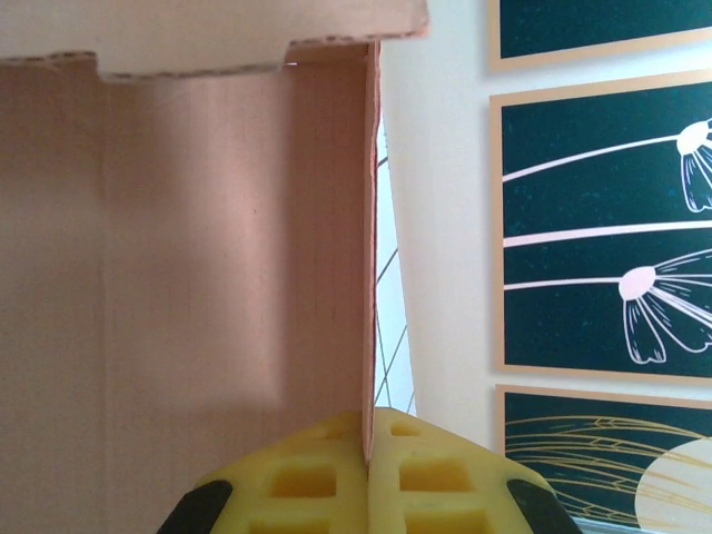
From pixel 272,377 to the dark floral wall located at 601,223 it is 43.9 cm.
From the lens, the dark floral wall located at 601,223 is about 45.0 cm away.
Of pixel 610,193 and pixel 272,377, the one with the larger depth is pixel 610,193.
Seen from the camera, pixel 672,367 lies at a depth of 48.9 cm.
